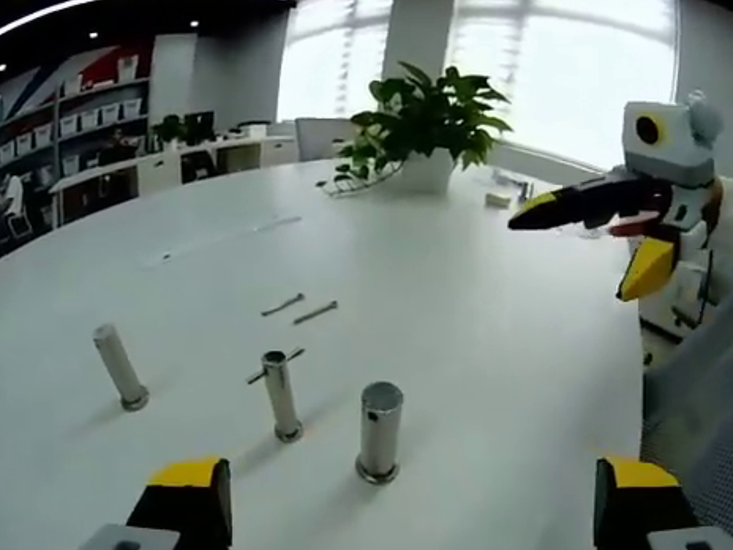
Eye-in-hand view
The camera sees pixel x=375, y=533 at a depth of 13.7 cm.
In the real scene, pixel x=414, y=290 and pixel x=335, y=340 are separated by 12.8 cm, point to point.
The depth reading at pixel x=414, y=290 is 37.9 cm.
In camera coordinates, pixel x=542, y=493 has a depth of 15.3 cm.
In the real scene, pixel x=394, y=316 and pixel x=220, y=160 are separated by 397.7 cm, point to point.
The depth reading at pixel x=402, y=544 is 13.1 cm.
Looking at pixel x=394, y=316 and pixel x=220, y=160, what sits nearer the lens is pixel x=394, y=316.
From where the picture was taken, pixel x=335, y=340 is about 28.9 cm away.
